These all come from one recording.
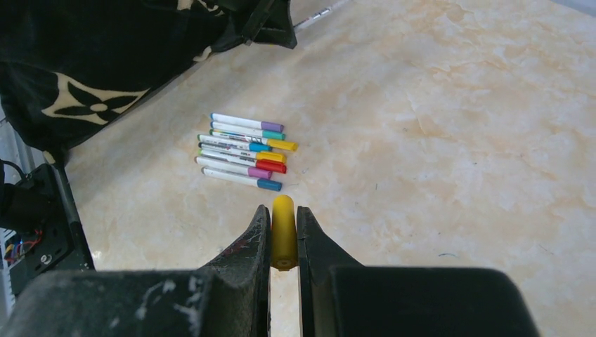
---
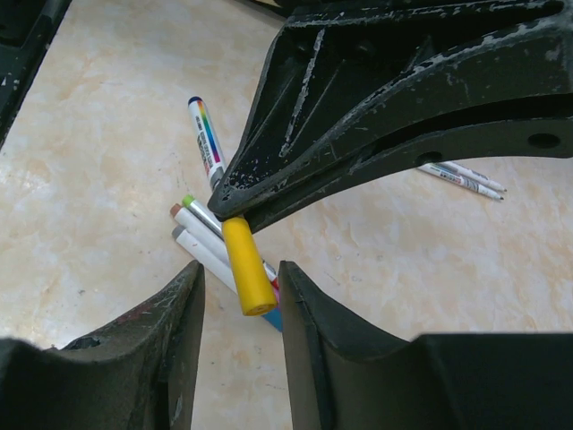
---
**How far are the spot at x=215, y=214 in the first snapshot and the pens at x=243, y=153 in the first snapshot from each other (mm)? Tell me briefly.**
Approximately 90 mm.

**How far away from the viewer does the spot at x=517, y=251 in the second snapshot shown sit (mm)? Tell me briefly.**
That's 471 mm.

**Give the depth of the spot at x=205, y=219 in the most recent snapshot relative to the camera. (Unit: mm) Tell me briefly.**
Estimated at 313 mm.

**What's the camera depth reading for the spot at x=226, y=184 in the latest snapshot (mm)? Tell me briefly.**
Roughly 153 mm from the viewpoint.

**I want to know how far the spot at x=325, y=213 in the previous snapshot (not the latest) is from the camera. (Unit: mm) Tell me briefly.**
361 mm or so.

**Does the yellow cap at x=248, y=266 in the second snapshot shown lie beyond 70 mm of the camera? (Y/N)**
Y

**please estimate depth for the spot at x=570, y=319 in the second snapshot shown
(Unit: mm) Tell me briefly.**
Looks like 460 mm.

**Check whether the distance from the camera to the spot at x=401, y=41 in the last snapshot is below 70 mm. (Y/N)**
N

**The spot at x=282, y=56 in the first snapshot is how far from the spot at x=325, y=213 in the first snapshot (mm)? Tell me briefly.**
approx 272 mm

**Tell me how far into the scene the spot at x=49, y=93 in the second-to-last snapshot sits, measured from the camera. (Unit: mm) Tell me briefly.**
454 mm or so.

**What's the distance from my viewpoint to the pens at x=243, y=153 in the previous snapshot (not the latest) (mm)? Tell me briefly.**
I'd say 419 mm.

